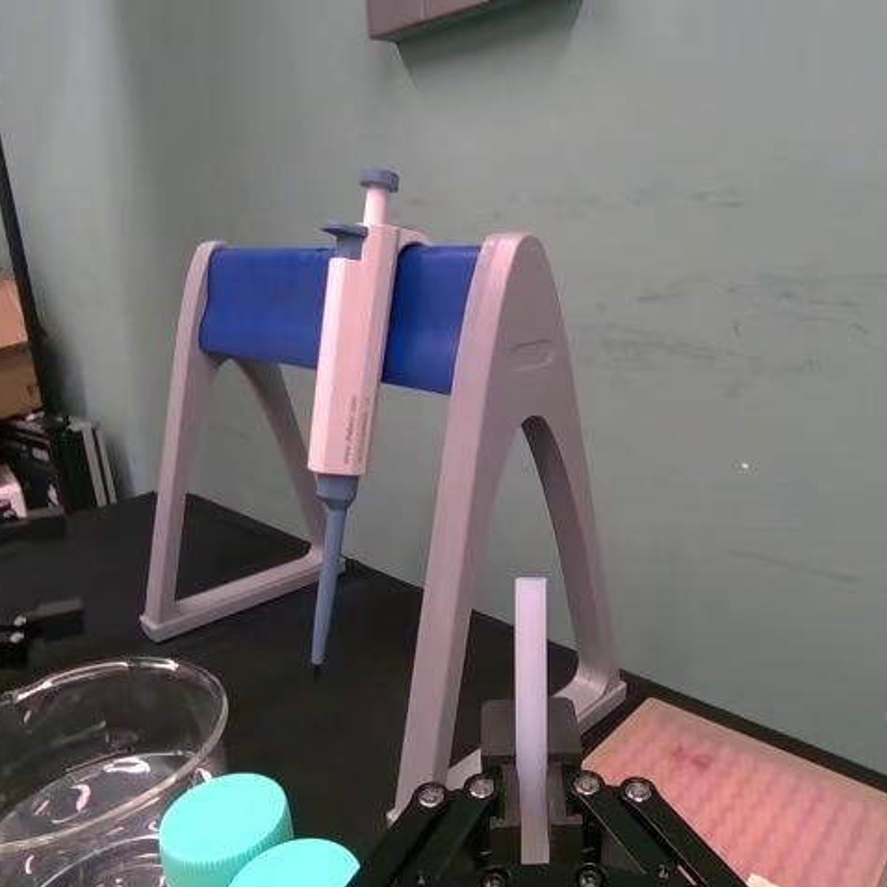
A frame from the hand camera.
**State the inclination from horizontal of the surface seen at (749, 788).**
about 3°

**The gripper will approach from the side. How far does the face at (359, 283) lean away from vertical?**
about 5°

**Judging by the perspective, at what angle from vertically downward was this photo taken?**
about 73°

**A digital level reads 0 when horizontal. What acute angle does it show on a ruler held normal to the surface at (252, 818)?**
about 88°

